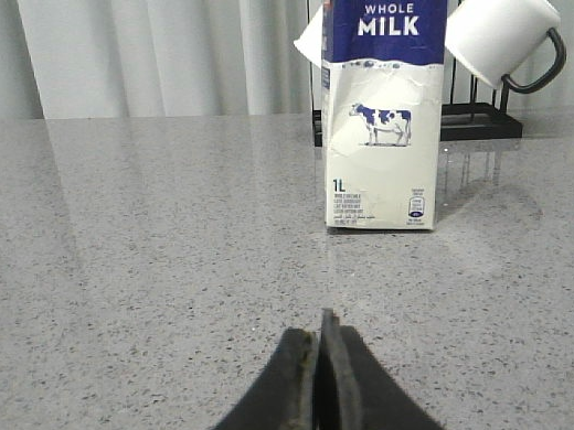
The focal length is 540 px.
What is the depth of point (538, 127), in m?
0.627
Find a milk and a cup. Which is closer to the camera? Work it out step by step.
Milk: pixel (383, 46), depth ≈ 32.3 cm
Cup: pixel (490, 33), depth ≈ 51.8 cm
Depths: 32.3 < 51.8
Answer: milk
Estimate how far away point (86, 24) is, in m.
0.718
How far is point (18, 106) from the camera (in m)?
0.769
